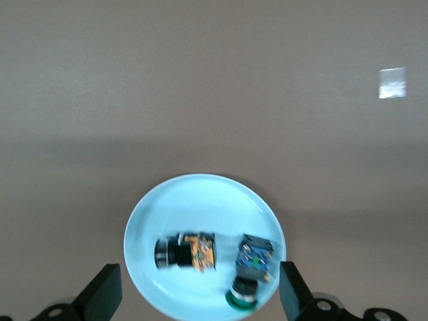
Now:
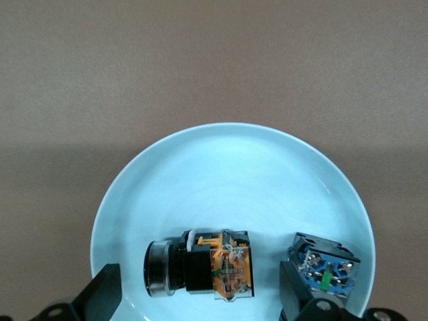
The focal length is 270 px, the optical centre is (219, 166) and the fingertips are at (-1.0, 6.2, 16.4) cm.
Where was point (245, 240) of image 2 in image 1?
[211, 238]
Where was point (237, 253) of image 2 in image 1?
[206, 245]
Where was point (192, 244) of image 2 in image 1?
[181, 241]
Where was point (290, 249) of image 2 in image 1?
[239, 243]
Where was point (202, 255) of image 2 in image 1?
[186, 247]
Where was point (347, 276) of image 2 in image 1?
[267, 259]
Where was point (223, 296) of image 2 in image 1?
[198, 270]
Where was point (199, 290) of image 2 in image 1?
[185, 266]
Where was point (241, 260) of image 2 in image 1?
[208, 249]
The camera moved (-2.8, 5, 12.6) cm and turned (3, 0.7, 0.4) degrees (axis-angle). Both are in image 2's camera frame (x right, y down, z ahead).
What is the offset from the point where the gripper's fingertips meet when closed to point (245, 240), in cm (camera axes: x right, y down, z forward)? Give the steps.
Match in image 1: (211, 238)
Lens distortion: small
Corrected for the turn = (211, 238) rotated by (-3, -0.7, -0.4) degrees = (208, 253)
Parallax in x = 208 − 245 = -37 px
Pixels from centre = 208 − 219 = -11 px
Depth = (focal length × move right − pixels from centre × move ahead) ÷ parallax = (270 × (-2.8) − (-11) × 12.6) ÷ (-37) = (-756 − (-138.6)) ÷ (-37) = -617.4 ÷ (-37) = 16.7 cm
Right of the camera = (x − centre x) × depth ÷ focal length = (245 − 219) × 16.7 ÷ 270 = 1.6 cm
Down from the camera = (y − centre y) × depth ÷ focal length = (240 − 166) × 16.7 ÷ 270 = 4.6 cm
From the fingertips = (right, down, depth) − fingertips = (1.6, 4.6, 16.7) − (-1.0, 6.2, 16.4) = (2.6, -1.6, 0.3) cm
Between the fingers? maybe
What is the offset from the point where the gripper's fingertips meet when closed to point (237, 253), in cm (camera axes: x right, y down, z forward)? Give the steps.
Match in image 1: (206, 245)
Lens distortion: small
Corrected for the turn = (206, 245) rotated by (-3, -0.7, -0.4) degrees = (203, 261)
Parallax in x = 203 − 237 = -34 px
Pixels from centre = 203 − 219 = -16 px
Depth = (focal length × move right − pixels from centre × move ahead) ÷ parallax = (270 × (-2.8) − (-16) × 12.6) ÷ (-34) = (-756 − (-201.6)) ÷ (-34) = -554.4 ÷ (-34) = 16.3 cm
Right of the camera = (x − centre x) × depth ÷ focal length = (237 − 219) × 16.3 ÷ 270 = 1.1 cm
Down from the camera = (y − centre y) × depth ÷ focal length = (253 − 166) × 16.3 ÷ 270 = 5.3 cm
From the fingertips = (right, down, depth) − fingertips = (1.1, 5.3, 16.3) − (-1.0, 6.2, 16.4) = (2.1, -0.9, -0.1) cm
Between the fingers? maybe
